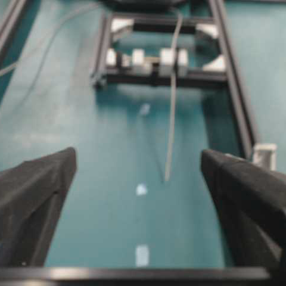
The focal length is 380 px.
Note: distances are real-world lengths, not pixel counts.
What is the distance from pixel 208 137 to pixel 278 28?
30.1 centimetres

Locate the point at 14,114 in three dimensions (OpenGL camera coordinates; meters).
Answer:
(-0.151, 0.033, -0.442)

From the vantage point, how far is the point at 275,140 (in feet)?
1.452

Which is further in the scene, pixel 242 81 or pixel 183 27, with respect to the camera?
pixel 183 27

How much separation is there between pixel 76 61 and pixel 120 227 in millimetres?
270

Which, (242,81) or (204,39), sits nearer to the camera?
(242,81)

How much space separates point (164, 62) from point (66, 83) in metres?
0.133

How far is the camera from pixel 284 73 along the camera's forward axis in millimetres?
537

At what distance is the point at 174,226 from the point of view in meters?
0.353

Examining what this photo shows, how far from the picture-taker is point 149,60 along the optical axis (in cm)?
46.1

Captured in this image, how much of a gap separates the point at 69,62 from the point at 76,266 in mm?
300

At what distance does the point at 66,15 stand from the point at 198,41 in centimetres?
22.1

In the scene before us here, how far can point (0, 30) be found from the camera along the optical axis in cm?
52.5

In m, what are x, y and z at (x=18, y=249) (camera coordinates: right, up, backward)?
(-0.038, -0.033, -0.115)

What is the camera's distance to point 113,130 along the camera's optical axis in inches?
17.12

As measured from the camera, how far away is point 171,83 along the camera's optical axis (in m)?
0.465

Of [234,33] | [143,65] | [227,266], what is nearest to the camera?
[227,266]

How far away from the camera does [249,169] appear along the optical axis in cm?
12.7

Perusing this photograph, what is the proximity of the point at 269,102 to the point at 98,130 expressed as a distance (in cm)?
22.4

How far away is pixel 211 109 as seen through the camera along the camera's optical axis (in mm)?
473

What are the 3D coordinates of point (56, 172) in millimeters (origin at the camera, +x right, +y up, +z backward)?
(-30, -11, -133)

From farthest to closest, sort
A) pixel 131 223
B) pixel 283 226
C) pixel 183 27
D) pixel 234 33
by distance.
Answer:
1. pixel 234 33
2. pixel 183 27
3. pixel 131 223
4. pixel 283 226

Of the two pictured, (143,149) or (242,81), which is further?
(242,81)
